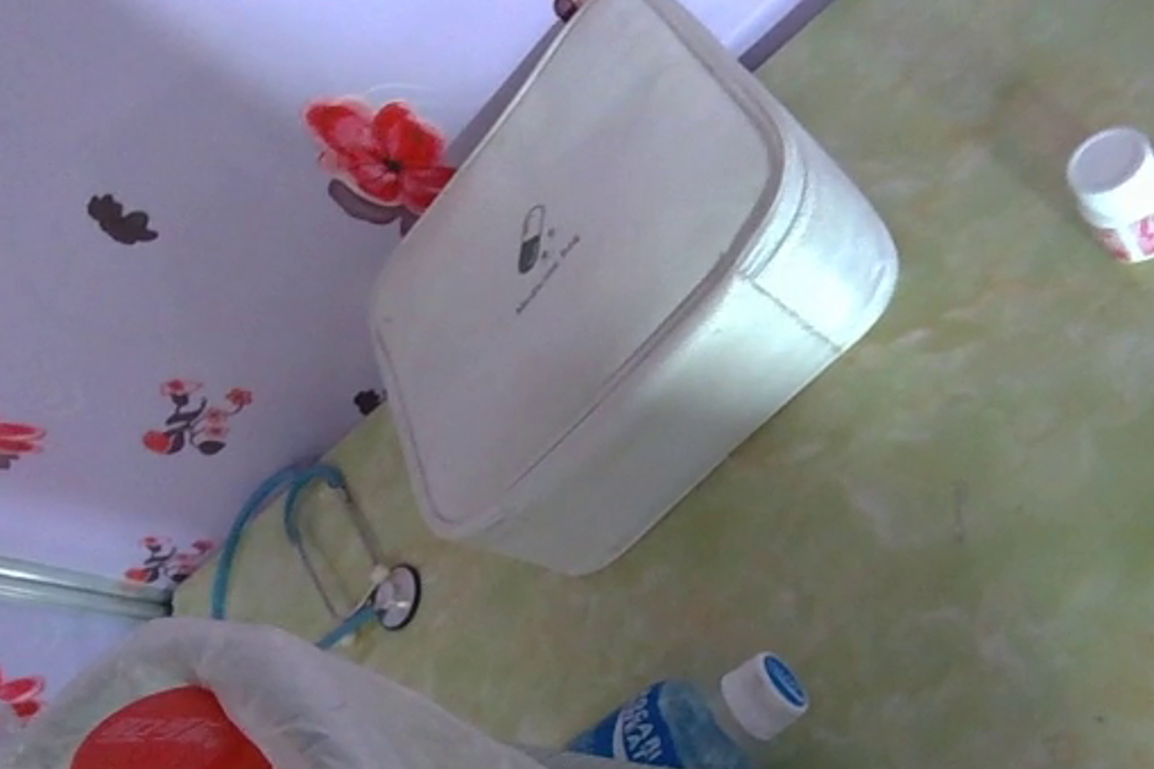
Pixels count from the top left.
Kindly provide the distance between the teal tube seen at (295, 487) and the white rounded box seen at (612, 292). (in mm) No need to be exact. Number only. 441
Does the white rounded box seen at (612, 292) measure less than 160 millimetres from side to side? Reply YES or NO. NO
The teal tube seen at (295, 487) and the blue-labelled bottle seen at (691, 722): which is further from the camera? teal tube
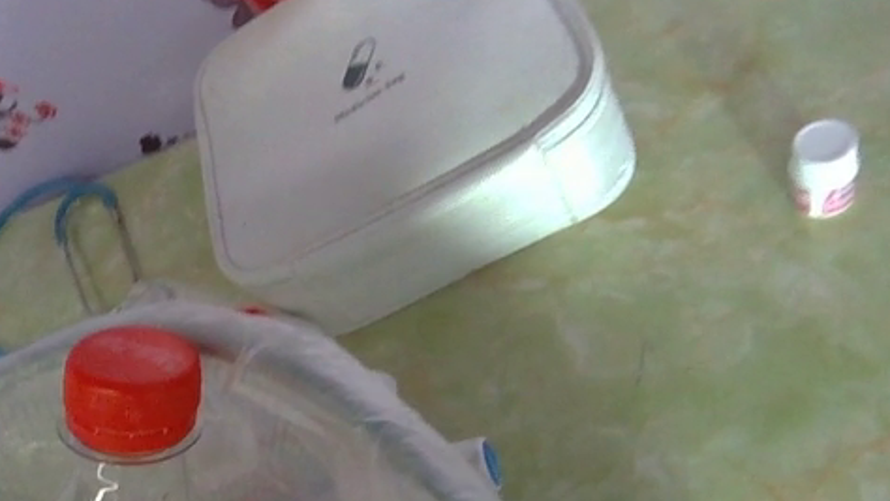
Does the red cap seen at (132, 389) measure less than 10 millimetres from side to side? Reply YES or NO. NO
